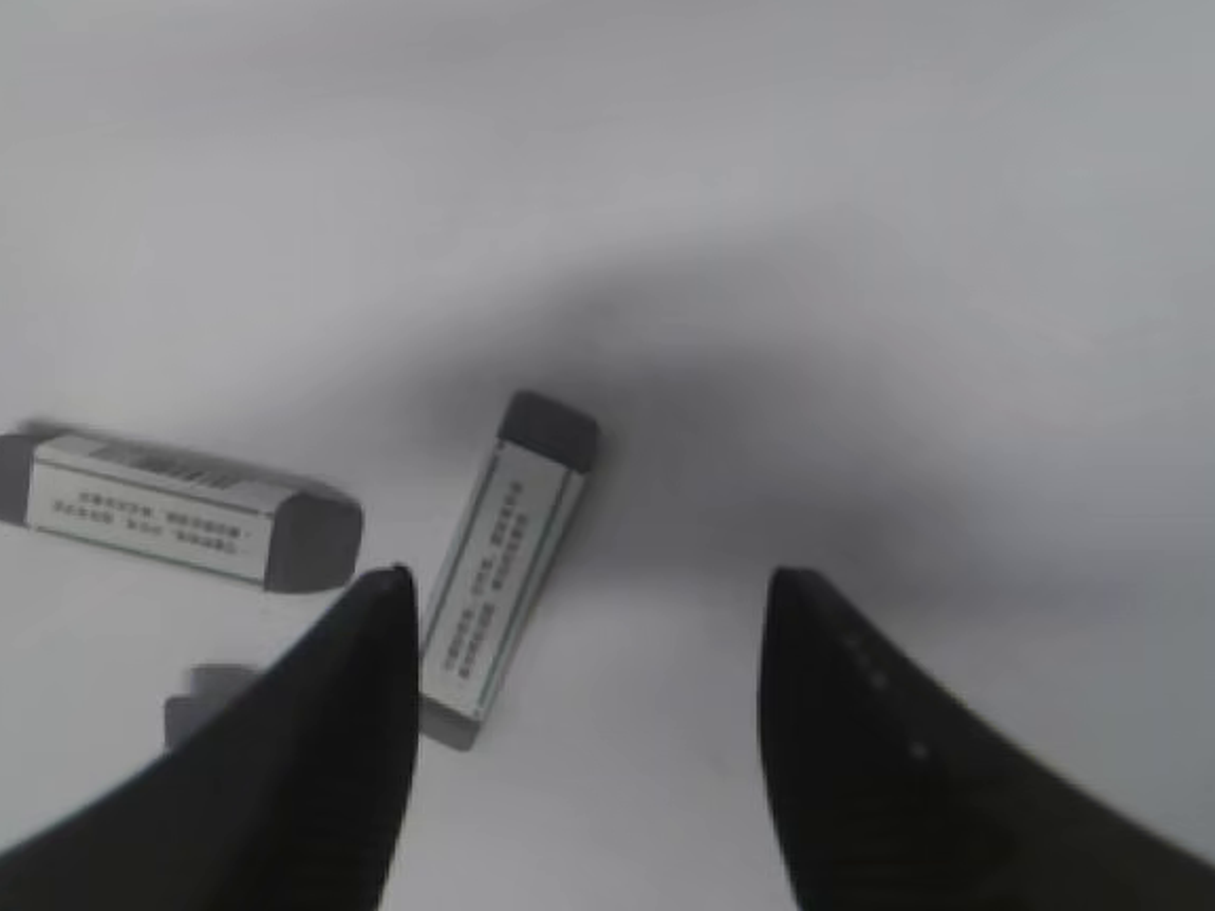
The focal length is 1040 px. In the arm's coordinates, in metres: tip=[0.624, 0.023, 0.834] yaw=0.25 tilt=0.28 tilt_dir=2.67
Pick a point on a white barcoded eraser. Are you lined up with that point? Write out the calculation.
White barcoded eraser: at (527, 493)
Spot straight below the gripper: (650, 519)
Gap right in the picture ≈ -0.018 m
Gap up in the picture ≈ 0.006 m
Picture right, in the arm's axes = (cos(yaw), sin(yaw)) = (cos(0.25), sin(0.25)) = (0.969, 0.247)
Picture up, in the arm's axes = (-sin(yaw), cos(yaw)) = (-0.247, 0.969)
Move = gap right * picture right + gap up * picture up = -0.018 * (0.969, 0.247) + 0.006 * (-0.247, 0.969) = (-0.019, 0.001) m
Target = tip + move = (0.624, 0.023) + (-0.019, 0.001) = (0.605, 0.024) m
Distance to move = sqrt((-0.019)^2 + 0.001^2) = 0.019 m
Lined up (within 0.02 m)? 0.019 < 0.02, so yes
